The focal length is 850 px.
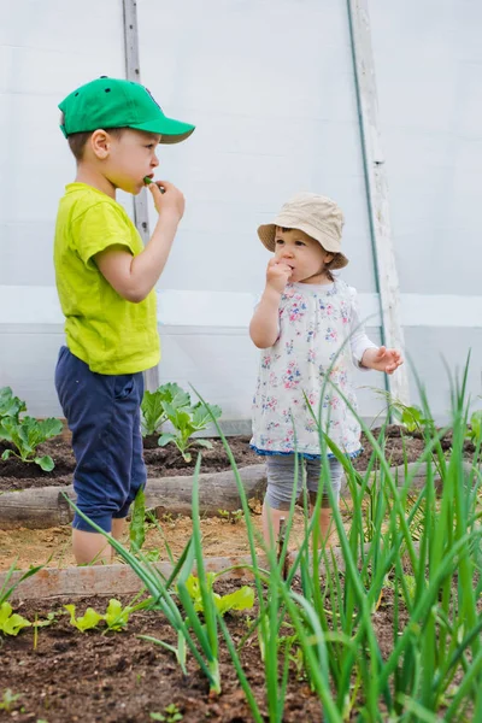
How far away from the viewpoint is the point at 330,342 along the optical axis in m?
2.45

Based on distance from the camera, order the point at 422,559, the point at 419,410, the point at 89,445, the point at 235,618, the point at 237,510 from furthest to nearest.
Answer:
the point at 419,410 > the point at 237,510 > the point at 89,445 > the point at 235,618 > the point at 422,559

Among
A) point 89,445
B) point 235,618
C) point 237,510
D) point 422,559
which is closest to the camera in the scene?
point 422,559

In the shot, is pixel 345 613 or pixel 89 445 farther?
pixel 89 445

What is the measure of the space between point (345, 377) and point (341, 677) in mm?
1658

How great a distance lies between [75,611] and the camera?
139 cm

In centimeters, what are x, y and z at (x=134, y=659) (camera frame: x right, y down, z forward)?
(-15, 41, 117)

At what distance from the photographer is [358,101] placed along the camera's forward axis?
5285mm

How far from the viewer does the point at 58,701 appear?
3.39ft

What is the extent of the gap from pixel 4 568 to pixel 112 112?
138 cm

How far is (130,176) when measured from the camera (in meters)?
2.24

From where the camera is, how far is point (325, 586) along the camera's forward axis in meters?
1.43

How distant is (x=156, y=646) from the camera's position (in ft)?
3.99

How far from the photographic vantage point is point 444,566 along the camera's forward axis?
30.4 inches

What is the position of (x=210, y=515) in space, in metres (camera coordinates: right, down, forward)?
(-0.12, 0.60, 3.33)

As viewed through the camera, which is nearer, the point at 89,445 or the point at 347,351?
the point at 89,445

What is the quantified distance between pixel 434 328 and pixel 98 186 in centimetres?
351

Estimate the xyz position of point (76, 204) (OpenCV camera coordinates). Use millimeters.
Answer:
(-417, -399, 2150)

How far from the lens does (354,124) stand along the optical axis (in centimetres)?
529

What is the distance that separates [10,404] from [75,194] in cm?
202

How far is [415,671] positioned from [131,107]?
1703mm

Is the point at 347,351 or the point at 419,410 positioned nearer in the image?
the point at 347,351

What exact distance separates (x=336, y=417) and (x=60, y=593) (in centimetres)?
111
